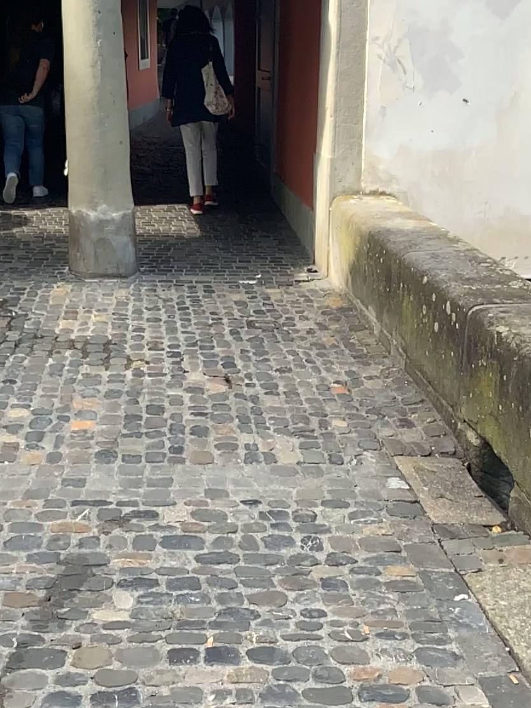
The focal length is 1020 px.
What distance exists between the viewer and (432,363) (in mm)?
4607

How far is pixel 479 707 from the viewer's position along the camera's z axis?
253cm

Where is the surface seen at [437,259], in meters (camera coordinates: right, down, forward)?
(0.77, -0.42, 4.57)

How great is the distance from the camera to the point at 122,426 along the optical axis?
4.19m

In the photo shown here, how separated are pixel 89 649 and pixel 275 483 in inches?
48.3

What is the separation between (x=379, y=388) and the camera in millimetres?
4877

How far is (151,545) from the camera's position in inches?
129

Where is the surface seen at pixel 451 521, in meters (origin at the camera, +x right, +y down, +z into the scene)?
(0.65, 0.59, 3.57)

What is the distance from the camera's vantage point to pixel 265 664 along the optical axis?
106 inches

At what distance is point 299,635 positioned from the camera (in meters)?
2.83

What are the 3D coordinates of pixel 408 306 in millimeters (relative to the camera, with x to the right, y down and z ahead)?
(681, -223, 4841)

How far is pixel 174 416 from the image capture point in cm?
430

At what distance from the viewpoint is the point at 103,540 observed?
3.29 meters
